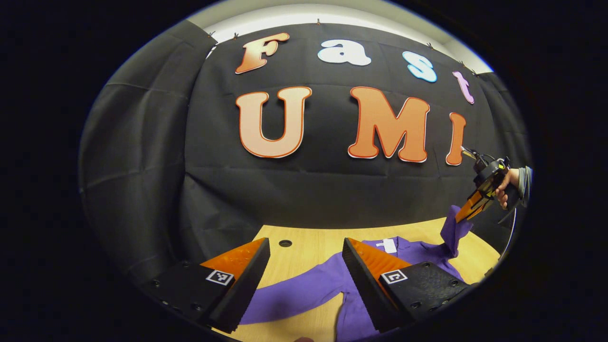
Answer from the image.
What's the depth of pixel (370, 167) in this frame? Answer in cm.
59.8 centimetres
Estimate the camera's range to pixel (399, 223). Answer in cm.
69.3 centimetres
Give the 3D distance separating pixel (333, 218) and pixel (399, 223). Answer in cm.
39.6 centimetres
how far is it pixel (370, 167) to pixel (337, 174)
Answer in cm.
14.3 centimetres
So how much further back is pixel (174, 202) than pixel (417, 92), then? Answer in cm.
13.1 centimetres
